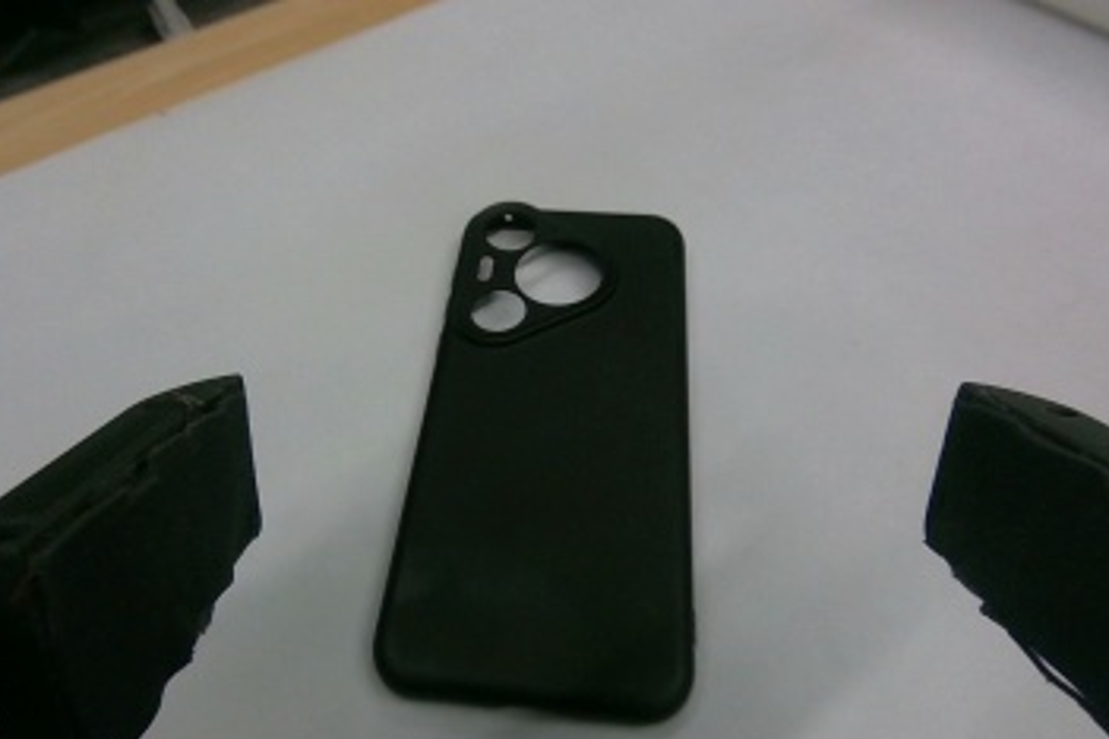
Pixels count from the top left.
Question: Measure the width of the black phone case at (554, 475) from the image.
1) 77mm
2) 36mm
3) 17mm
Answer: 1

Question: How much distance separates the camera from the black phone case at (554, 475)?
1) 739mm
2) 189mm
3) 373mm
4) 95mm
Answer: 2

